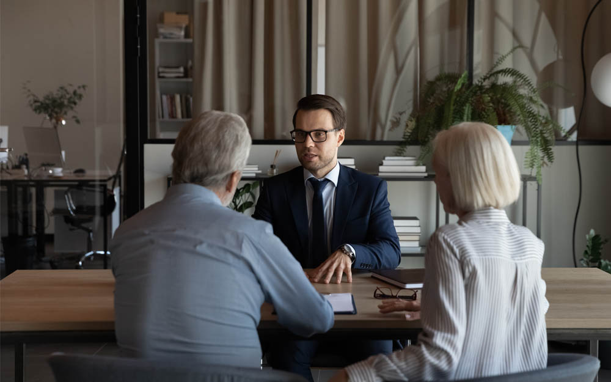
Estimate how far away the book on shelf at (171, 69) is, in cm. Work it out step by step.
Edges: (157, 69), (184, 69)
True span ≈ 19.6 cm
Span in the image = 184 - 157 = 27 px
Focal length ≈ 650 px
Distance = focal length × true span / span in the image = 650 × 19.6 / 27 = 471.9 cm
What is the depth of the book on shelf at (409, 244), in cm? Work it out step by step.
Edges: (399, 244), (419, 243)
True span ≈ 13.7 cm
Span in the image = √((419 - 399)² + (244 - 243)²) = 20 px
Distance = focal length × true span / span in the image = 650 × 13.7 / 20 = 445.2 cm
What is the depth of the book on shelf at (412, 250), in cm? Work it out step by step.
Edges: (400, 250), (424, 250)
True span ≈ 16.4 cm
Span in the image = 424 - 400 = 24 px
Distance = focal length × true span / span in the image = 650 × 16.4 / 24 = 444.2 cm
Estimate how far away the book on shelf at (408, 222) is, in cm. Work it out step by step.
Edges: (393, 221), (419, 221)
True span ≈ 18.1 cm
Span in the image = 419 - 393 = 26 px
Distance = focal length × true span / span in the image = 650 × 18.1 / 26 = 452.5 cm
